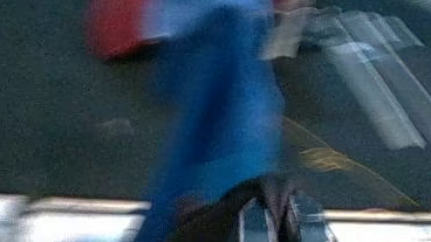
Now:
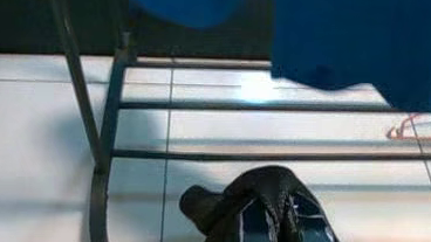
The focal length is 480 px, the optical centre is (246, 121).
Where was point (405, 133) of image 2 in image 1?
out of view
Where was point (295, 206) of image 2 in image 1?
on the gripper
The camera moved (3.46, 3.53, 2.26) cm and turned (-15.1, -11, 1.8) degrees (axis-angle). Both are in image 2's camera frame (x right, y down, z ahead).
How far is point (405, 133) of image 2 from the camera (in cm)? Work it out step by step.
In image 1: out of view, so can't triangulate
Depth ~ 107.8 cm
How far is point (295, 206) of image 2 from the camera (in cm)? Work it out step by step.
In image 1: it moves with the camera, so can't triangulate
Depth ~ 9.1 cm
